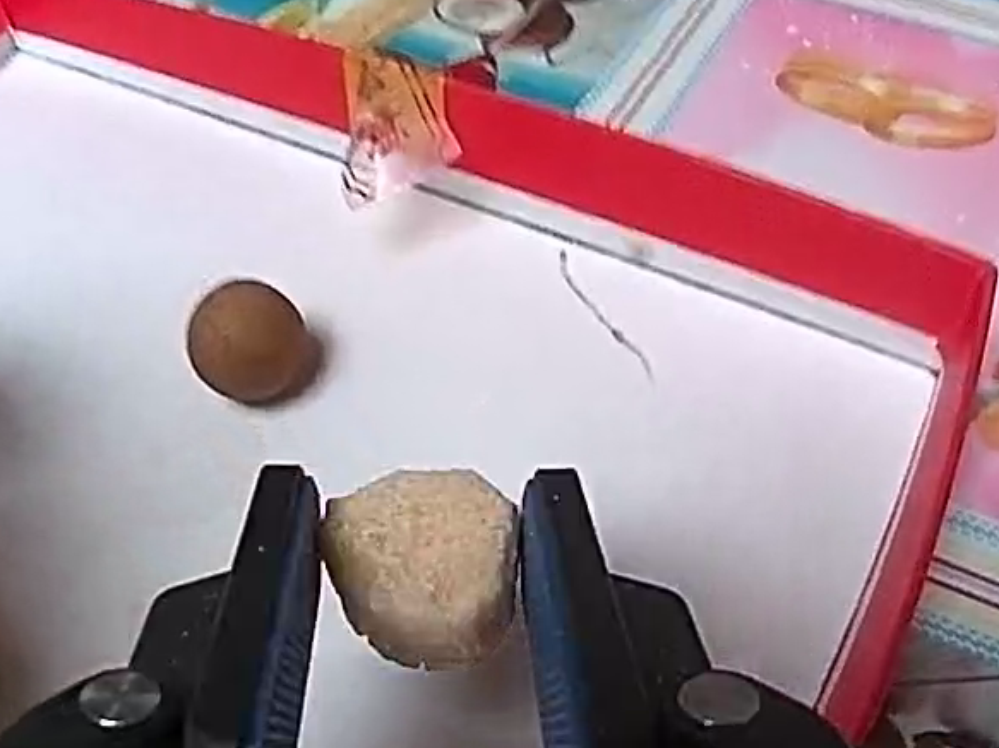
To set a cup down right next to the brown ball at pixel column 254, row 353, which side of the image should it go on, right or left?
left

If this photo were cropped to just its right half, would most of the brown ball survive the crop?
no

